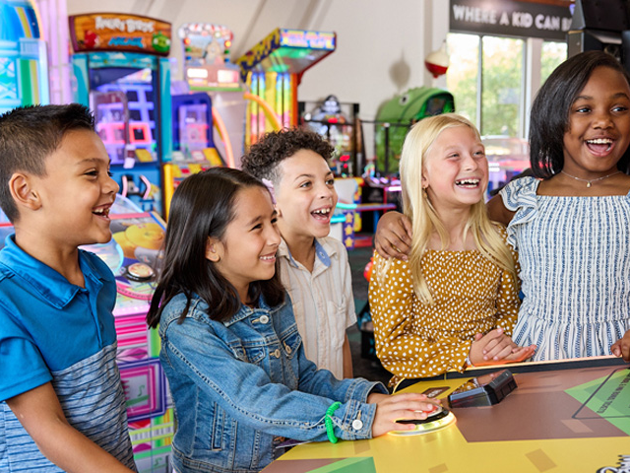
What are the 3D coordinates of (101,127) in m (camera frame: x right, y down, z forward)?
(-1.51, -0.77, 4.38)

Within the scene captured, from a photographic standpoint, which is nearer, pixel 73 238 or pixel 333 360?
pixel 73 238

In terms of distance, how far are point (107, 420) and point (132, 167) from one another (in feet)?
11.2

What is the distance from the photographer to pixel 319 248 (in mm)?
1671

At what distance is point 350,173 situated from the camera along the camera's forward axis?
8491 mm

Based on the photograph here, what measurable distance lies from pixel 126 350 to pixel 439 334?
3.32 feet

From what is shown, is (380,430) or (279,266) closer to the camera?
(380,430)

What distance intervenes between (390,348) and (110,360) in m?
0.63

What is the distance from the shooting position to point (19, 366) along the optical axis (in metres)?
0.98

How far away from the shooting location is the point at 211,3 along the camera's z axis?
24.4ft

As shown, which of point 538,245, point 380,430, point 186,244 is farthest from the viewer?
point 538,245

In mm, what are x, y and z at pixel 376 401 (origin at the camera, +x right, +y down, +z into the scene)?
(120, 323, 1196)

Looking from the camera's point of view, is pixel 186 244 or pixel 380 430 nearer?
pixel 380 430

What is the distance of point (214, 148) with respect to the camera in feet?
17.1

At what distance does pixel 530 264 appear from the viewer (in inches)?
59.6

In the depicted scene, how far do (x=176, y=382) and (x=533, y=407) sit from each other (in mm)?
683

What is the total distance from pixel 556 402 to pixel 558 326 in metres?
0.43

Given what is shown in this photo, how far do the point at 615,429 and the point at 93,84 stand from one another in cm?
419

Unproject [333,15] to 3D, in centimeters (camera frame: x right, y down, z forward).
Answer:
(25, -305, 846)

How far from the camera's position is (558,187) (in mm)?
1547

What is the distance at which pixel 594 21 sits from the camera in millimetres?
2409

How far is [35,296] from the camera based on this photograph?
1.05 m

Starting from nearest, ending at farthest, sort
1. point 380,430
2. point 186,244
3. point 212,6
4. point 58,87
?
point 380,430
point 186,244
point 58,87
point 212,6
